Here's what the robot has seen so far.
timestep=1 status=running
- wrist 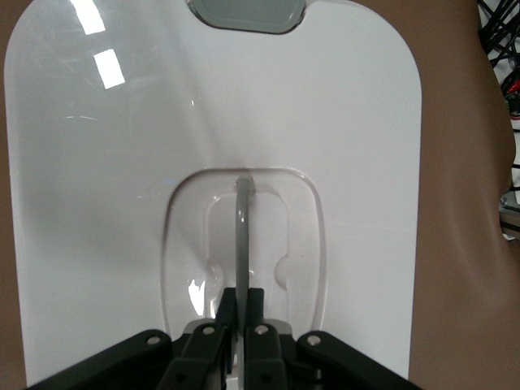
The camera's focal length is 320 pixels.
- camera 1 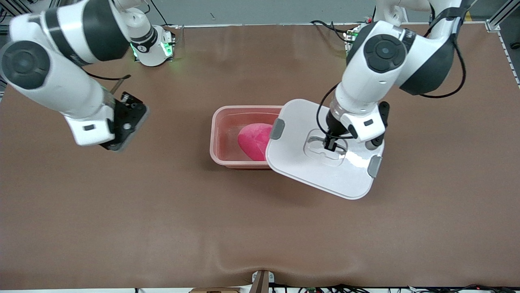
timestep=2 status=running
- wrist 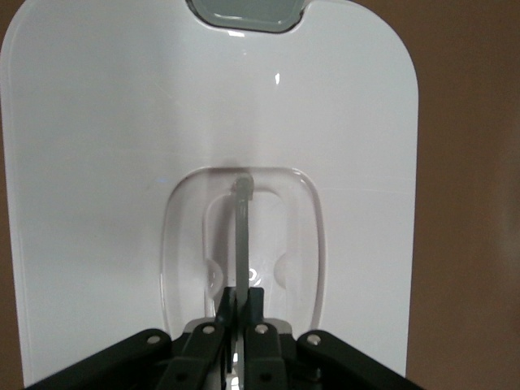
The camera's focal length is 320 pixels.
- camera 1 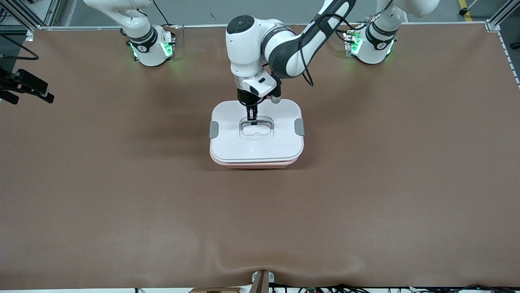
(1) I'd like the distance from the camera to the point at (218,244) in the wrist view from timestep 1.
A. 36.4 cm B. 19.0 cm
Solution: B. 19.0 cm
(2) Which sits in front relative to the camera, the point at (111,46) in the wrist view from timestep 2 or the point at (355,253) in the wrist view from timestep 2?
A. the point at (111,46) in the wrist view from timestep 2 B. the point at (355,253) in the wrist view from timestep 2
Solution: A. the point at (111,46) in the wrist view from timestep 2
